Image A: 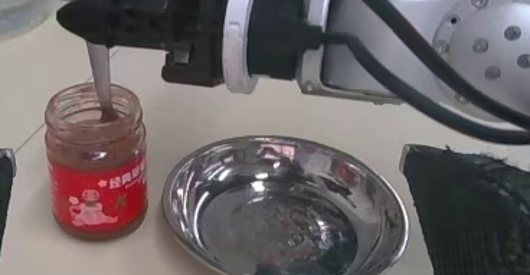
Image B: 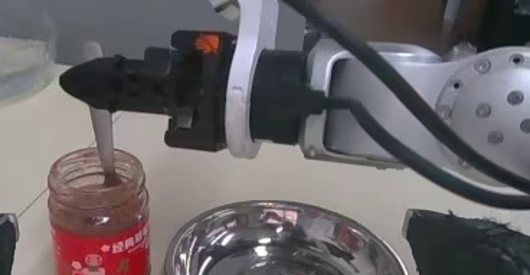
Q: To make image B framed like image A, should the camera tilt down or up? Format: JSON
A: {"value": "down"}
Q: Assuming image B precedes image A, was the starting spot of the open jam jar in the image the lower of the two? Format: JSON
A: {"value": "yes"}
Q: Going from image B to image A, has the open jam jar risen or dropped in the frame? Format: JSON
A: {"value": "risen"}
